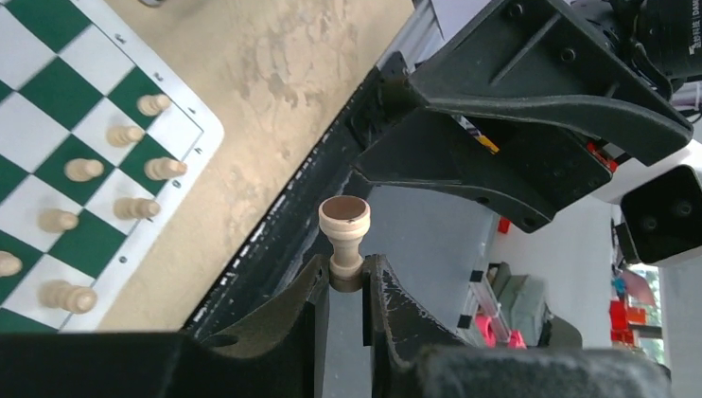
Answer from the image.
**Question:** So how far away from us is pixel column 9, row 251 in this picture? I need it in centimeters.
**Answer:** ~26.3 cm

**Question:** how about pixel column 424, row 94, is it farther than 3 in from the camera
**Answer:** yes

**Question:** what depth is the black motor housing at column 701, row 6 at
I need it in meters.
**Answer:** ~0.198 m

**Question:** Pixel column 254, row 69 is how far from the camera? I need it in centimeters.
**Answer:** ~42.6 cm

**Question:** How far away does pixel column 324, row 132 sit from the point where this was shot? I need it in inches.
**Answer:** ~20.2 in

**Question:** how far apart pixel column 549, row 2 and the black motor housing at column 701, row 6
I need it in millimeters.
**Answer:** ~107 mm

